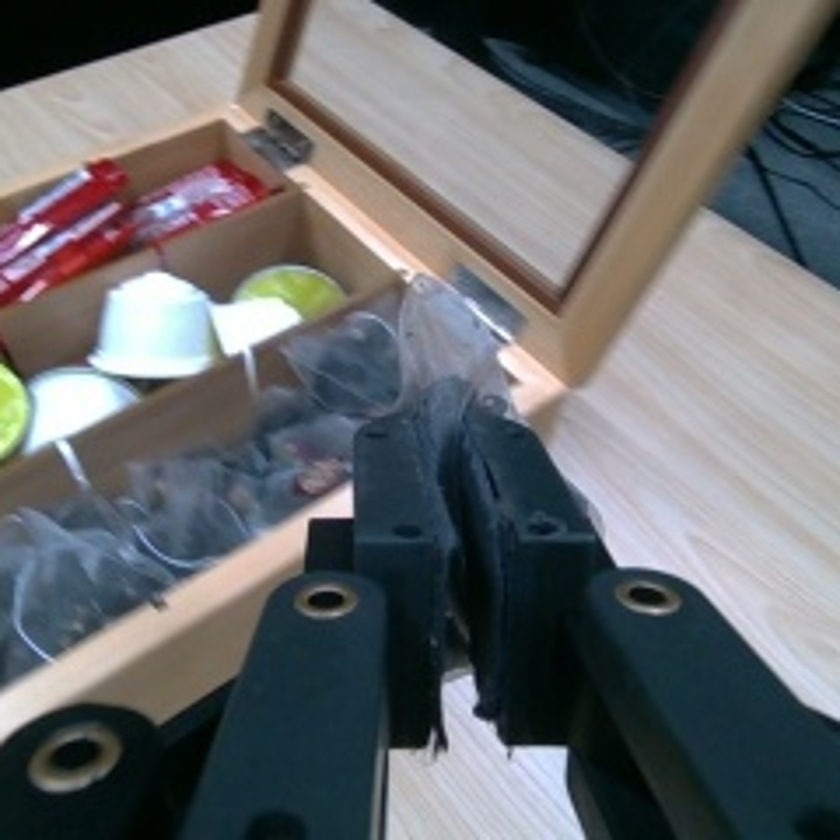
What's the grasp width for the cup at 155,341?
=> 39 mm
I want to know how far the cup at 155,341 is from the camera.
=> 281 mm
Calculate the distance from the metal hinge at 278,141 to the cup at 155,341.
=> 124 mm
